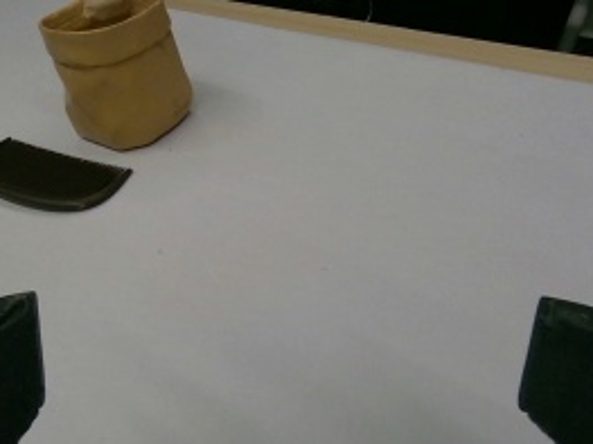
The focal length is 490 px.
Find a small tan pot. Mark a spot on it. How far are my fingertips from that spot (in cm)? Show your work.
Where the fingertips would meet: at (270, 299), depth ≈ 11.2 cm
Small tan pot: at (118, 61), depth ≈ 28.2 cm
Forward = object depth - fingertip depth = 28.2 - 11.2 = 17.0 cm
Right of the fingertips ≈ -7.4 cm
Down from the fingertips ≈ -12.7 cm
Straight-line distance = √(forward² + right² + down²) = √(17.0² + (-7.4)² + (-12.7)²) = 22.5 cm
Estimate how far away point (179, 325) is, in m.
0.22
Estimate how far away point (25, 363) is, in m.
0.08
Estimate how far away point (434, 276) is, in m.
0.22
